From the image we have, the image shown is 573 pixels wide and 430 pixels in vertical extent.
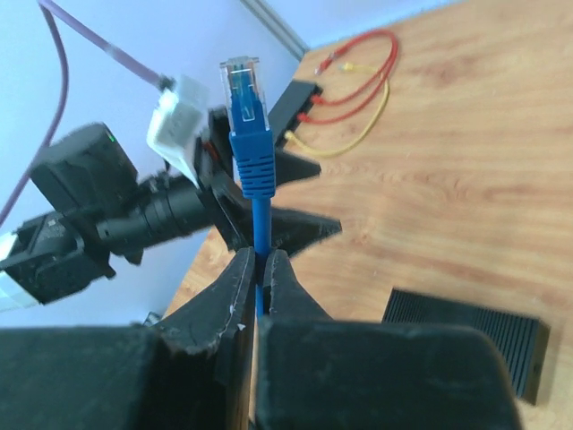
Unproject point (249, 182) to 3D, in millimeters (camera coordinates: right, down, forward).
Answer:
(-12, -11, 124)

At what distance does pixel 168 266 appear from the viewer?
83.6 centimetres

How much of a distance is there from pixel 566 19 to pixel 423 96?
7.07 inches

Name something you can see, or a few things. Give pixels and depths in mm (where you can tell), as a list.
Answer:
- plug (243, 98): 112 mm
- blue cable (259, 219)

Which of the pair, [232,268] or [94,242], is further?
[94,242]

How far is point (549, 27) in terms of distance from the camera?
1.558ft

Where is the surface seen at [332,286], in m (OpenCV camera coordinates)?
(0.061, 0.095, 0.519)

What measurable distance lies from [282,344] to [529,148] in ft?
1.55

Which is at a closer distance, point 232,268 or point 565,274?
point 232,268

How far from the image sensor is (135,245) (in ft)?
1.12

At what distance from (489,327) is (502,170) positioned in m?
0.18

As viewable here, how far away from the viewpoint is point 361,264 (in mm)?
502

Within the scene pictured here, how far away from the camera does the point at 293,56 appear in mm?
963

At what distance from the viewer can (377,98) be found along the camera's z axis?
644mm

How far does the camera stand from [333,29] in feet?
2.78

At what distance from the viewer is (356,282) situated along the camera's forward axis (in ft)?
1.61

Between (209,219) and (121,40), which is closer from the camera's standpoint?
(209,219)
